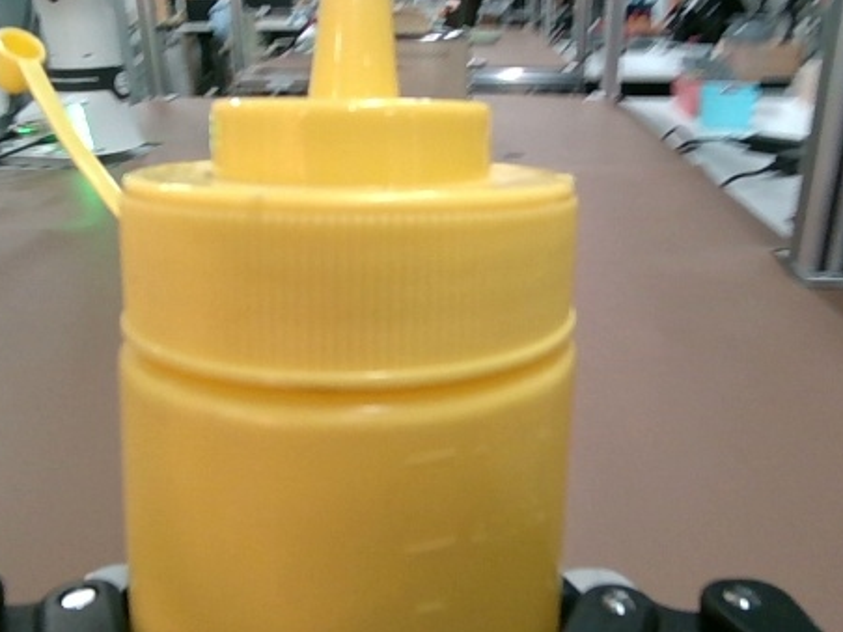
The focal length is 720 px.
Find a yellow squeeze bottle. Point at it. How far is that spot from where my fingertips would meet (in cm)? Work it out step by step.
Where the fingertips would meet: at (376, 525), depth ≈ 16.4 cm
Yellow squeeze bottle: at (347, 357), depth ≈ 7.7 cm
Forward = object depth - fingertip depth = 7.7 - 16.4 = -8.7 cm
Right of the fingertips ≈ 0.3 cm
Down from the fingertips ≈ -5.0 cm
Distance = √(forward² + right² + down²) = √((-8.7)² + 0.3² + (-5.0)²) = 10.0 cm
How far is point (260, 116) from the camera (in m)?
0.08
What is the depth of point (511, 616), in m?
0.09
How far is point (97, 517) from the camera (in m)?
0.38
